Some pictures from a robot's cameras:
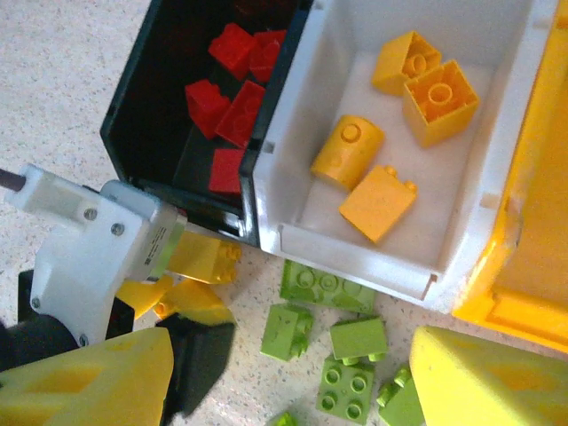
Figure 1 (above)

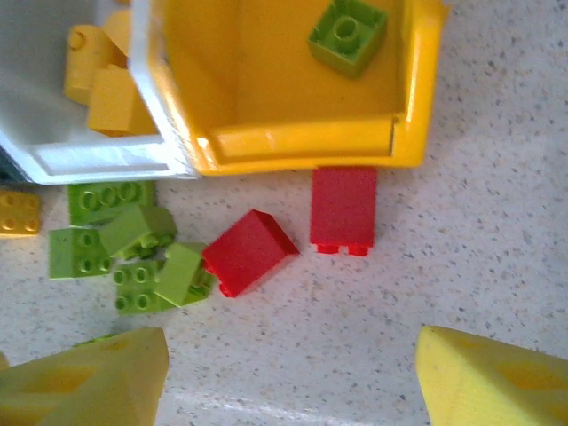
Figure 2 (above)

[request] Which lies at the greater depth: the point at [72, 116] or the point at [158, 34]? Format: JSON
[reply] {"result": "point at [72, 116]"}
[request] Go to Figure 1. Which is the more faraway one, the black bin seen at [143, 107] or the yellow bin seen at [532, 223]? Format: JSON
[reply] {"result": "black bin"}
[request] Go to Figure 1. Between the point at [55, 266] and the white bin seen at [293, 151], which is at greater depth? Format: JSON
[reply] {"result": "white bin seen at [293, 151]"}
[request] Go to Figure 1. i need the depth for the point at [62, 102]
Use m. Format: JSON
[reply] {"result_m": 0.366}
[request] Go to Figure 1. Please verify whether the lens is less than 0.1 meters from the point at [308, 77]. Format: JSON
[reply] {"result": false}
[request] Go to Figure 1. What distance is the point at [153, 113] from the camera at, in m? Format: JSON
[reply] {"result_m": 0.261}
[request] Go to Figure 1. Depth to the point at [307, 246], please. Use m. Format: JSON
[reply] {"result_m": 0.215}
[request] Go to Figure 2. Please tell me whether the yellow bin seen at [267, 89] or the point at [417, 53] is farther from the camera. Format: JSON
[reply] {"result": "yellow bin seen at [267, 89]"}
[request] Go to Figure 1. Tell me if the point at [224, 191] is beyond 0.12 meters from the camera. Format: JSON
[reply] {"result": true}
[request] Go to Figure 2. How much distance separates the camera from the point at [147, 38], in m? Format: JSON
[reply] {"result_m": 0.153}
